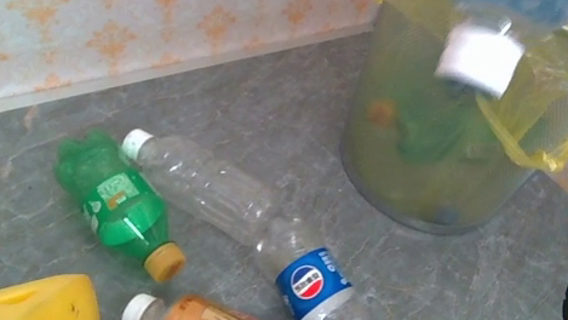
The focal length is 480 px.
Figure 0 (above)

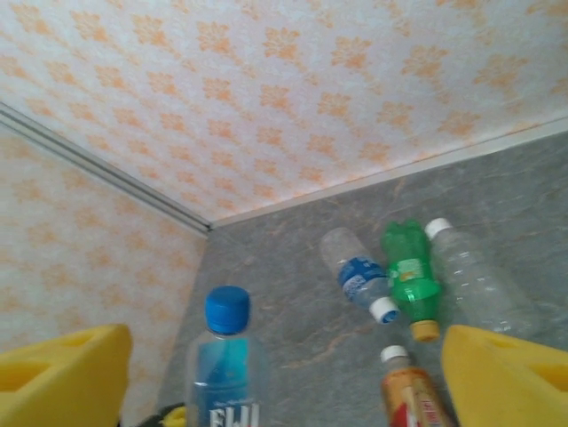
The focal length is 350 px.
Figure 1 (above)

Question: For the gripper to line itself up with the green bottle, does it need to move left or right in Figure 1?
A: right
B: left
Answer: A

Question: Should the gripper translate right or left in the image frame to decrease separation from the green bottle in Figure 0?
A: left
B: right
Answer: A

